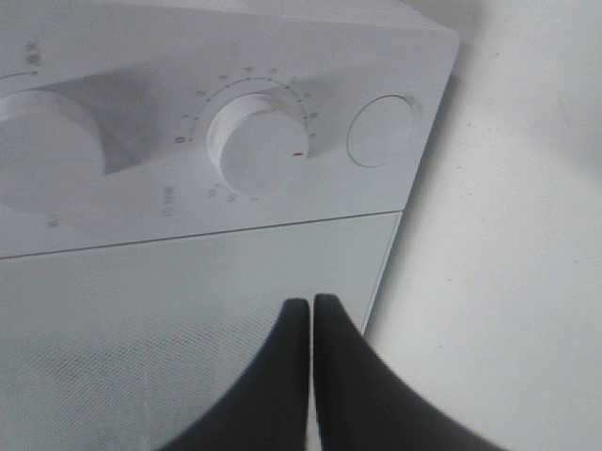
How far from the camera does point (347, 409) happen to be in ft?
0.23

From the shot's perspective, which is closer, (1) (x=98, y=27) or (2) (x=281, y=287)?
(1) (x=98, y=27)

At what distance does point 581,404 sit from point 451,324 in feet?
0.22

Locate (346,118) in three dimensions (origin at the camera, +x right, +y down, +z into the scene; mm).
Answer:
(19, -38, 197)

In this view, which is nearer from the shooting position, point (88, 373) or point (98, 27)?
point (98, 27)

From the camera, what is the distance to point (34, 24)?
14.0 centimetres

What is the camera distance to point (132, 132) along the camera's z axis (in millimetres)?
166

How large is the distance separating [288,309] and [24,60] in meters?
0.11

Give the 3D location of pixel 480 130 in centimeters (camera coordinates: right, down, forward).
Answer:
(8.2, -3.6, 21.6)

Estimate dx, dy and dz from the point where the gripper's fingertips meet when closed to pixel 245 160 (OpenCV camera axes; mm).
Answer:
(-21, -49, 52)

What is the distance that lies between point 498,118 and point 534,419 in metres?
0.12

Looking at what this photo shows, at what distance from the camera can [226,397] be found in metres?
0.07

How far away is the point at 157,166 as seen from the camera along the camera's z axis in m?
0.18

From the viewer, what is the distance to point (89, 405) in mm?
231

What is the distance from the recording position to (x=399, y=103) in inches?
8.02

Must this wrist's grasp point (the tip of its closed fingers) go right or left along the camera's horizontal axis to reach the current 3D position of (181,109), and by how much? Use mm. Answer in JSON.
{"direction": "left", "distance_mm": 43}

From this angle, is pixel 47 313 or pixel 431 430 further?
pixel 47 313

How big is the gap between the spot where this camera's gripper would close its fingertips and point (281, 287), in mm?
118

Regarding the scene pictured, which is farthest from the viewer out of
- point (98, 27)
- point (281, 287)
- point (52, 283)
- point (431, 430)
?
point (281, 287)

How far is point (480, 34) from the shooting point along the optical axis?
21.6 cm

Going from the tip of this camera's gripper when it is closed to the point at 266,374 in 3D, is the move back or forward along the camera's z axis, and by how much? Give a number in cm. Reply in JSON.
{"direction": "back", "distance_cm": 4.1}

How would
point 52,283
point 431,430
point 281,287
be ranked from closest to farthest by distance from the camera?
point 431,430 < point 52,283 < point 281,287

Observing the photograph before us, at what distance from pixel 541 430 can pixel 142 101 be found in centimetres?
19.4

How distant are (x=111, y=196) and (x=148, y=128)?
0.03 m

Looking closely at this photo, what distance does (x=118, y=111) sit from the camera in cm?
16.1

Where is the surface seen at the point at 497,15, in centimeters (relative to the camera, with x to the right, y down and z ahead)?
(8.5, -8.4, 20.7)

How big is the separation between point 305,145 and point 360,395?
118 mm
